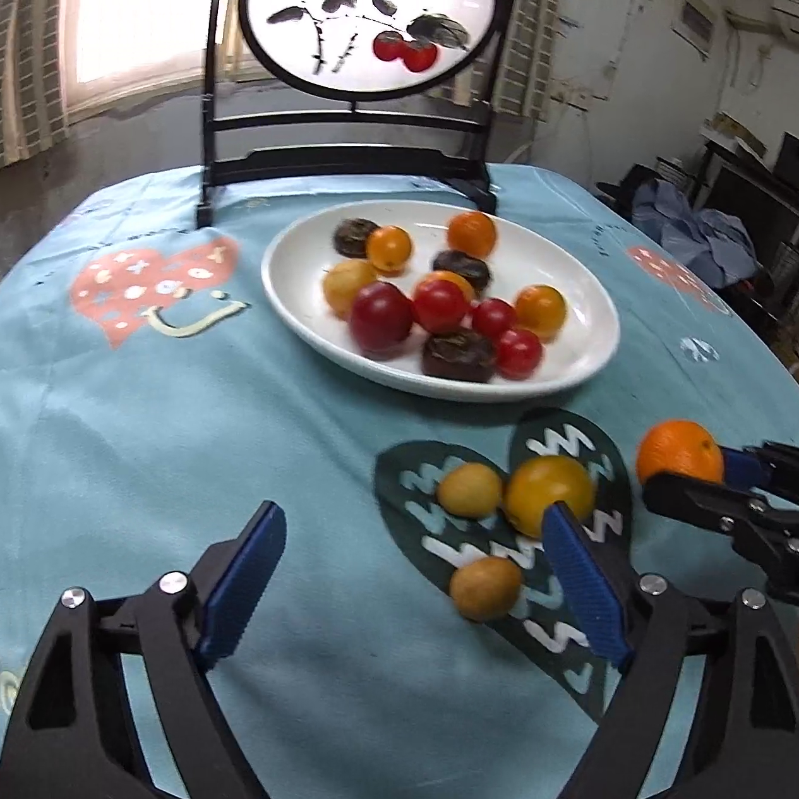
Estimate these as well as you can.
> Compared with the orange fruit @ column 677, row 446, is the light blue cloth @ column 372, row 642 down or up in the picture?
down
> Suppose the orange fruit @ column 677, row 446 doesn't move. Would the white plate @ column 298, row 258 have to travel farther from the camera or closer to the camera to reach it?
closer
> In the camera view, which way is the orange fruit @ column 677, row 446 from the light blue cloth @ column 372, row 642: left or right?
right
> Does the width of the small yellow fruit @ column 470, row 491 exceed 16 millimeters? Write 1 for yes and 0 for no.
1
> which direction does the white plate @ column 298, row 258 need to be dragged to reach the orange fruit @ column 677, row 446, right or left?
right
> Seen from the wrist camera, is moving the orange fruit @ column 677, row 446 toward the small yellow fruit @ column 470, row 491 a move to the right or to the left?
left
